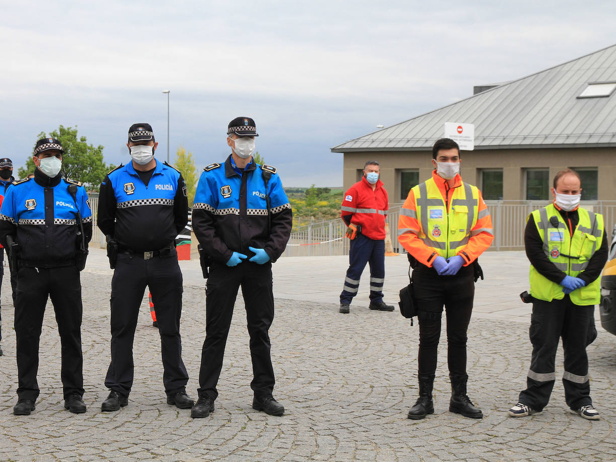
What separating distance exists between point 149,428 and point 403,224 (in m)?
2.34

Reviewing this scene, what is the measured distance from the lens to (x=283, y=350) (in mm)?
8016

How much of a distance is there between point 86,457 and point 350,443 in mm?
1652

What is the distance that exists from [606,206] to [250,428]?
24.3m

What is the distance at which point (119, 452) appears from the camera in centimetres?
468

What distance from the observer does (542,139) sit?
103 ft

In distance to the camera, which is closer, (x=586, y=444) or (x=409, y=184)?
(x=586, y=444)

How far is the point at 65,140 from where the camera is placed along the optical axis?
52696 millimetres

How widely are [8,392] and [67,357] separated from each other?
78 centimetres

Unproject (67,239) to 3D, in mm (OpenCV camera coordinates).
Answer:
(-1846, 64, 5805)

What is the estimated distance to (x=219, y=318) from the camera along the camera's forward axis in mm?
5689

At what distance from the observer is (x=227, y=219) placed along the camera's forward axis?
565 centimetres

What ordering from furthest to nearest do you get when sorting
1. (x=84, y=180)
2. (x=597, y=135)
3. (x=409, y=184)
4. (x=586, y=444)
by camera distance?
(x=84, y=180), (x=409, y=184), (x=597, y=135), (x=586, y=444)

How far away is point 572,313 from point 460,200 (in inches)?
46.7

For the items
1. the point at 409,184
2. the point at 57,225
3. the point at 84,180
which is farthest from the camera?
the point at 84,180

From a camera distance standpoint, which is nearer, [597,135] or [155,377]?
[155,377]

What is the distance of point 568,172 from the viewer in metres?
5.70

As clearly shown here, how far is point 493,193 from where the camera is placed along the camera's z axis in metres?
33.6

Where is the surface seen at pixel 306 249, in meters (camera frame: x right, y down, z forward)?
(-0.04, 0.66, 27.09)

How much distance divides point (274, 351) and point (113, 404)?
2.57m

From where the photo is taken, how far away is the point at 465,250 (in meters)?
5.53

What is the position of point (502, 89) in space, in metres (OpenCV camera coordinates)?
(9.72, -7.09, 37.73)

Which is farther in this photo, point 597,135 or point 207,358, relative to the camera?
point 597,135
